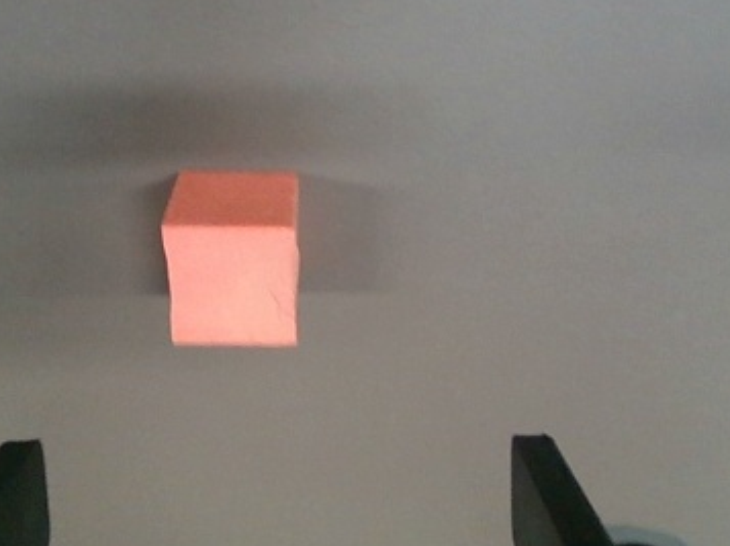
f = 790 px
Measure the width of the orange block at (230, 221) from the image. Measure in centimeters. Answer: 6.0 cm.
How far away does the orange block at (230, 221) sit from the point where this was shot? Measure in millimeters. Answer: 365 mm.
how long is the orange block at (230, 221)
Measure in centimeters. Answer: 8.6 cm.
